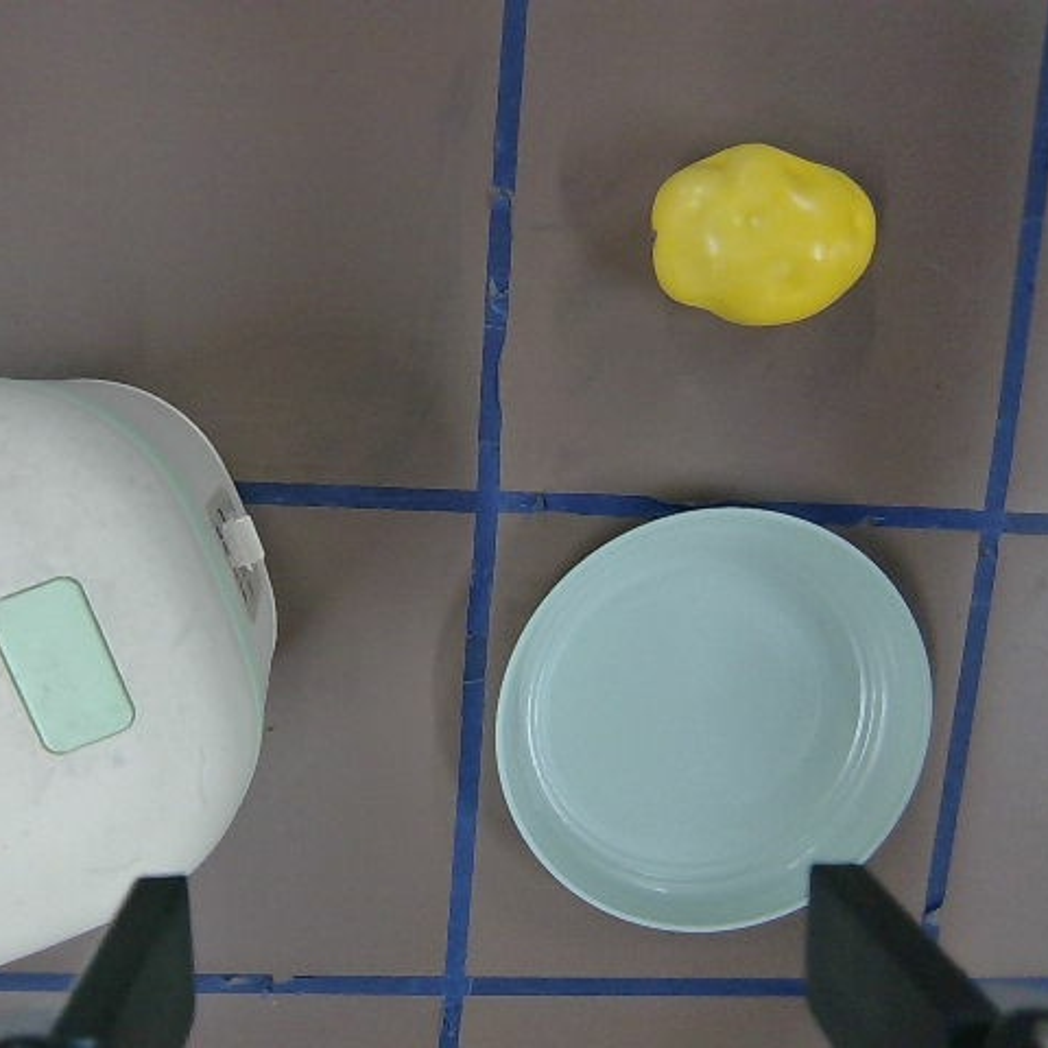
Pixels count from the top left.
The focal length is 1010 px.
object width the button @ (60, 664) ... 2.6 cm
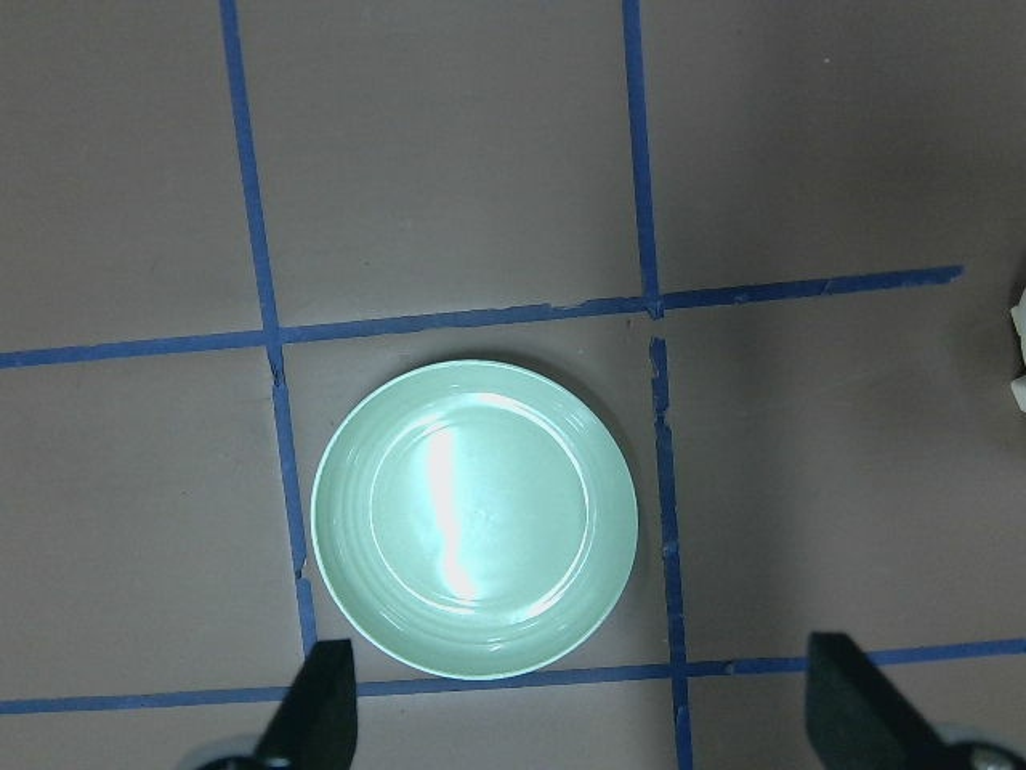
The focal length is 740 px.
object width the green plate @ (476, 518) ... 20.6 cm
